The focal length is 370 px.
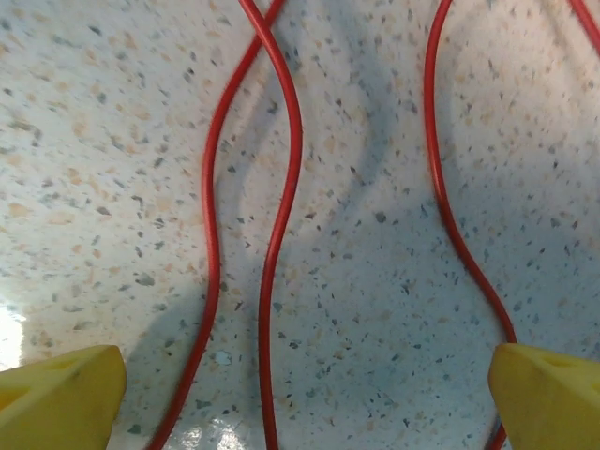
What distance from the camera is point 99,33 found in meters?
0.092

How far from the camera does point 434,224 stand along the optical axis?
120 mm

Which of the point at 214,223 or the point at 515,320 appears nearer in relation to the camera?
the point at 214,223

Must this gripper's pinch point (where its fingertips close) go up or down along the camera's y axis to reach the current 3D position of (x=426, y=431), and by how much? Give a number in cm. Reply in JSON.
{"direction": "down", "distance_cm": 3.3}

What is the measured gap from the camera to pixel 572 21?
0.134 m

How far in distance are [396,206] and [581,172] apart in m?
0.080

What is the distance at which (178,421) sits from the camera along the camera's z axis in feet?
0.325

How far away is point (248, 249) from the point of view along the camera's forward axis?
10.3 centimetres

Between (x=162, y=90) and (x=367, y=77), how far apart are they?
0.060 meters

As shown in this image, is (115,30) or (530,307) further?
(530,307)

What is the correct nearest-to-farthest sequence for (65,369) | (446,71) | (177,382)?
1. (65,369)
2. (177,382)
3. (446,71)

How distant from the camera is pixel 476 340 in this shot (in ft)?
0.410

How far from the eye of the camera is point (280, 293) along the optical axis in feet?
0.349

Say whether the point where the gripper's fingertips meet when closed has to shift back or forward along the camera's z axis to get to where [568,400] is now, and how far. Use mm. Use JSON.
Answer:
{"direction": "back", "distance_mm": 26}

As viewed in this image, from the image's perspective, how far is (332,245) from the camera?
0.362 feet

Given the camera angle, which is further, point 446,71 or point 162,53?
point 446,71

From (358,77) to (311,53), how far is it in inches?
0.62

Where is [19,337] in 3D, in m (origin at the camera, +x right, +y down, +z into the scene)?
(-0.069, 0.026, 0.089)

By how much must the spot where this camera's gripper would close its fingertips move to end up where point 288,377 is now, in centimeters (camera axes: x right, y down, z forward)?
(-0.5, 0.9, 1.4)

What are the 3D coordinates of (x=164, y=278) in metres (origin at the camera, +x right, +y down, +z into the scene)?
(-0.036, 0.013, 0.098)

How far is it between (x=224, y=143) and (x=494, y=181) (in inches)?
3.60

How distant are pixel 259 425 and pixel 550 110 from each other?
14.6 centimetres

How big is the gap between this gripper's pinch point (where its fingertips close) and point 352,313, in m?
0.025

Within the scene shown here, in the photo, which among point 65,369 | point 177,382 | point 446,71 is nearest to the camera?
point 65,369

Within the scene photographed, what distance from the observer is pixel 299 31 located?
0.106 meters

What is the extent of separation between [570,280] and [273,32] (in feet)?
0.447

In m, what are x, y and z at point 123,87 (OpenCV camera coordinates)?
(-0.046, -0.036, 0.094)
